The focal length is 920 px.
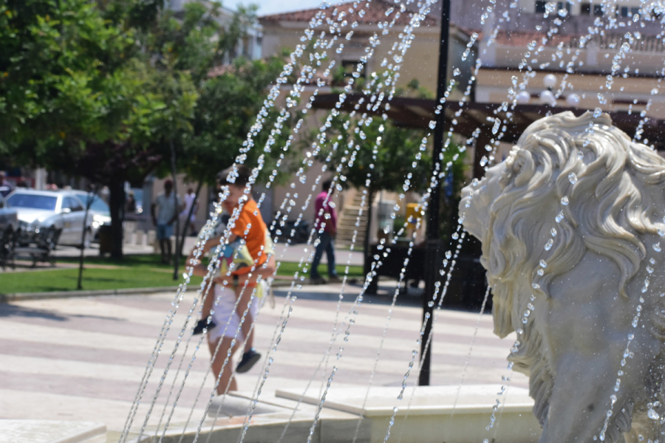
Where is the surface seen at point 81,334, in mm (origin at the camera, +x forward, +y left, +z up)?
(9922, 2715, -1220)

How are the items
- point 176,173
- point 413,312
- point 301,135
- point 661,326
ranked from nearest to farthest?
point 661,326 → point 413,312 → point 176,173 → point 301,135

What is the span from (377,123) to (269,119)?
338cm

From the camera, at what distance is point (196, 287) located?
15.7 metres

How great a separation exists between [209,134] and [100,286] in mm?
6901

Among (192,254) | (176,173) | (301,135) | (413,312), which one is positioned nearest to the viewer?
(192,254)

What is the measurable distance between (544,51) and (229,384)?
10550 millimetres

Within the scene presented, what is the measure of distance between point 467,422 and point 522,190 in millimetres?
1813

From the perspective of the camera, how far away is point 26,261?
19812 mm

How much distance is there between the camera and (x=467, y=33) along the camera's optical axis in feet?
36.1

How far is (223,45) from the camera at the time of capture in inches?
968

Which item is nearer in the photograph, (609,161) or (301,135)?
(609,161)

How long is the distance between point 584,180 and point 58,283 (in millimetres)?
13182

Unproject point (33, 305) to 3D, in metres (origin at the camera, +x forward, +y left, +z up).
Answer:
(12.09, 3.94, -1.11)

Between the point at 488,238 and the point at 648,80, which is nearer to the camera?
the point at 488,238

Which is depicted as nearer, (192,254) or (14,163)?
(192,254)

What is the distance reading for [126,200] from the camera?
39812mm

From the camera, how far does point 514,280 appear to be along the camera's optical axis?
3158mm

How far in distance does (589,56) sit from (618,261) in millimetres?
7994

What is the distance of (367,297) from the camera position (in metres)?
16.0

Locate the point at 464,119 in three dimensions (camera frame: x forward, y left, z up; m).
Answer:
(12.46, -1.79, 1.39)

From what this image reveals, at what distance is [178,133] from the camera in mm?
20562

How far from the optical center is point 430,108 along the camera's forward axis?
39.4ft
